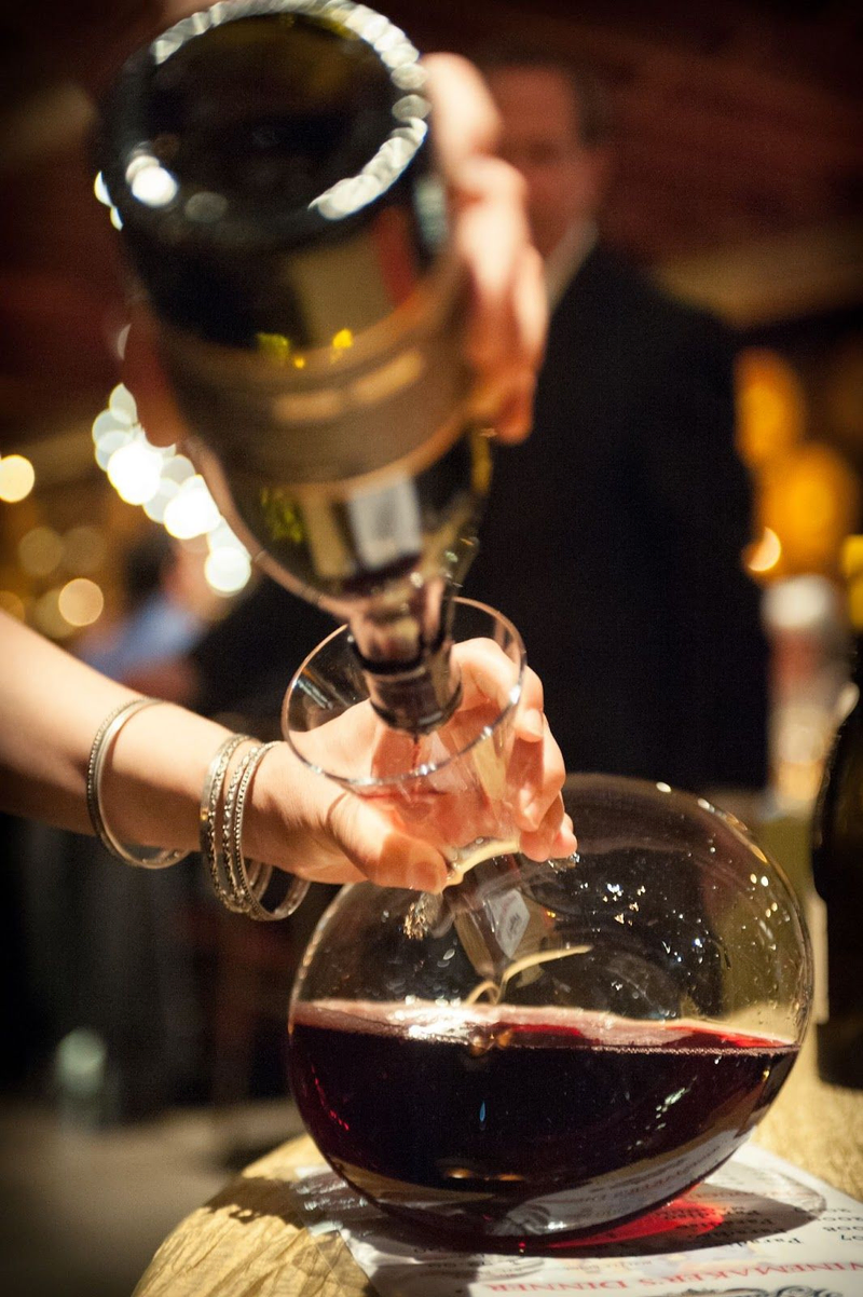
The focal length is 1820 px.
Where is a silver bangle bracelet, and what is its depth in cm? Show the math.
Position in the image: (210, 820)
Edges: (222, 903), (227, 738)
Size in pixels = √((227 - 222)² + (903 - 738)²) = 165 px
True size ≈ 7.0 cm
Depth = focal length × true size / size in pixels = 1820 × 7.0 / 165 = 77.2 cm
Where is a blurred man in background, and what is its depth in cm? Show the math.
Position in the image: (588, 502)
Edges: (584, 766), (588, 77)
Size in pixels = √((588 - 584)² + (766 - 77)²) = 689 px
True size ≈ 67.6 cm
Depth = focal length × true size / size in pixels = 1820 × 67.6 / 689 = 178.6 cm
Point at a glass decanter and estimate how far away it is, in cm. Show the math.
Position in the image: (538, 983)
Edges: (341, 630), (647, 1212)
Size in pixels = √((647 - 341)² + (1212 - 630)²) = 658 px
True size ≈ 25.5 cm
Depth = focal length × true size / size in pixels = 1820 × 25.5 / 658 = 70.5 cm
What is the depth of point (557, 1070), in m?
0.685
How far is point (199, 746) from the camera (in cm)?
78.3
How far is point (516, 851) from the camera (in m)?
0.714
